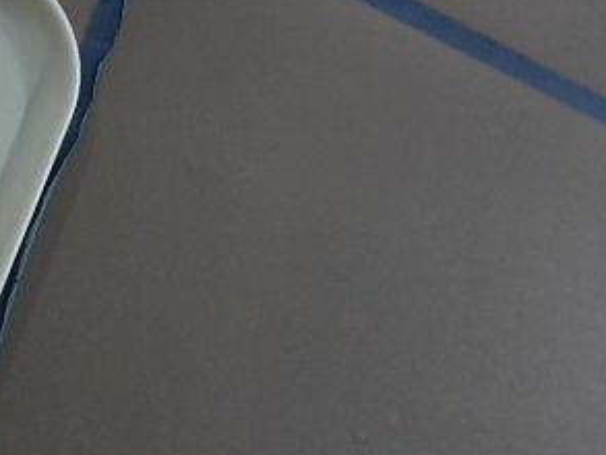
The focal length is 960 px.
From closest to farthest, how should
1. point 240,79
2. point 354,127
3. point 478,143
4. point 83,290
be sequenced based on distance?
1. point 83,290
2. point 240,79
3. point 354,127
4. point 478,143

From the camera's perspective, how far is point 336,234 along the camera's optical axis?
12.92 inches

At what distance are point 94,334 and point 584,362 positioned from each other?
0.193m

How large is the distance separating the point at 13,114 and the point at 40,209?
29 mm

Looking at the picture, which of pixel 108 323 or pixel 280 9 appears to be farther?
pixel 280 9

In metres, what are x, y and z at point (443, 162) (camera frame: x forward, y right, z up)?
(0.348, 0.050, 0.024)

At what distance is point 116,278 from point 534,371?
166 mm

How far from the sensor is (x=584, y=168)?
379 millimetres

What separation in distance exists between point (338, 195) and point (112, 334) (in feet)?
0.292

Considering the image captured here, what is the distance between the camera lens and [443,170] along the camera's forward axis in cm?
34.8

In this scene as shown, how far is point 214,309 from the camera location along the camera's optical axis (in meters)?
0.308

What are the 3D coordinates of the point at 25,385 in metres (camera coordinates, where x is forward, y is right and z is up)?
(0.281, -0.080, -0.046)

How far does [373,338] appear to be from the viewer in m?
0.337

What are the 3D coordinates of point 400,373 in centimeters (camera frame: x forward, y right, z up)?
(34.2, 3.3, -5.0)

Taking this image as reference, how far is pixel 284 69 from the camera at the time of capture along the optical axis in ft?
1.038

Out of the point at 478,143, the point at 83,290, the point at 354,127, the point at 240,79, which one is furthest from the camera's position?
the point at 478,143

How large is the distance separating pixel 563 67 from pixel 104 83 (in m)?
0.183

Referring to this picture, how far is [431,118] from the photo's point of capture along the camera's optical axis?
34.5 cm

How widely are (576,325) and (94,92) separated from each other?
0.206 metres

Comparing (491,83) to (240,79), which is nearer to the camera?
(240,79)

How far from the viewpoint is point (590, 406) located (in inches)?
15.09

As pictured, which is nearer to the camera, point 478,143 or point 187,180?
point 187,180

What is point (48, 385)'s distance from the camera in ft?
0.933
